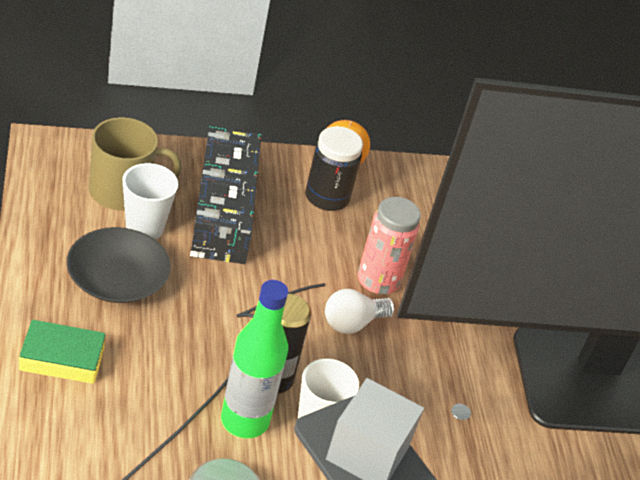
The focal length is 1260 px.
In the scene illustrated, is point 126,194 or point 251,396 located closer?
point 251,396

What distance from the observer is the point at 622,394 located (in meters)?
1.659

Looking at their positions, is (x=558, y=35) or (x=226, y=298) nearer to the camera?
(x=226, y=298)

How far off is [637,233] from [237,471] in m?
0.541

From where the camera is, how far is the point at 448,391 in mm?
1622

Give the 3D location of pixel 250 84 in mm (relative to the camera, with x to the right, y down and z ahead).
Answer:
(-180, -404, 3276)

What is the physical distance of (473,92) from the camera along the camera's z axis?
51.81 inches

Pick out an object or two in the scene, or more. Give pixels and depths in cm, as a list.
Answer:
- mug [121,145]: 177.6 cm
- coin [461,412]: 159.8 cm

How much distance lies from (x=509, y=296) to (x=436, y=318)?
9.4 cm

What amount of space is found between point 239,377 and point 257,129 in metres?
1.822

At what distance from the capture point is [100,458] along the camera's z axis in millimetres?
1455

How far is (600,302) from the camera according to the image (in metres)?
1.561

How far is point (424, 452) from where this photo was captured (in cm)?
154.5

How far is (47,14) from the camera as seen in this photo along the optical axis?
3.395 meters

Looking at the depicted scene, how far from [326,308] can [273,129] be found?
1629 millimetres

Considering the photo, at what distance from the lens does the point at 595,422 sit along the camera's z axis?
161.6 centimetres

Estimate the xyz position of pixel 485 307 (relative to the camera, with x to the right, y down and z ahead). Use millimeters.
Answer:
(204, 83, 1555)

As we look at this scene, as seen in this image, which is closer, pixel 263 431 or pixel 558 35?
pixel 263 431
